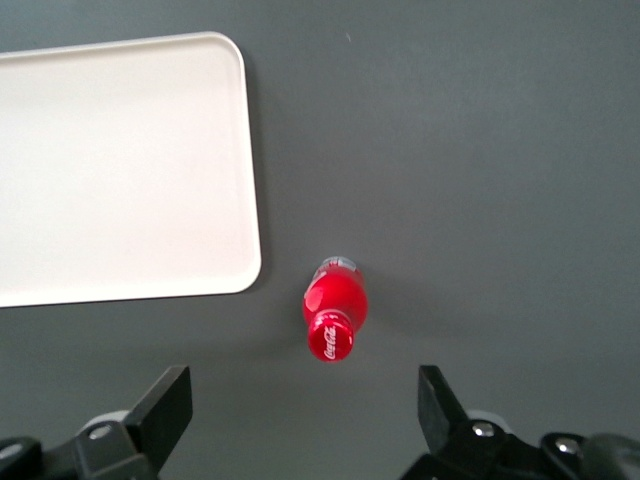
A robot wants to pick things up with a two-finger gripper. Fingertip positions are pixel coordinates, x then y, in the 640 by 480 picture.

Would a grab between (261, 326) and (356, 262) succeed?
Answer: No

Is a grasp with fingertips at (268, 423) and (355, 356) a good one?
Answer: No

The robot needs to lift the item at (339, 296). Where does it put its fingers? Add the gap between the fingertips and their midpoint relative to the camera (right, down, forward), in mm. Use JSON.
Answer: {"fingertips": [[294, 312], [373, 316]], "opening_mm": 54, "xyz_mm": [6, 50, 260]}

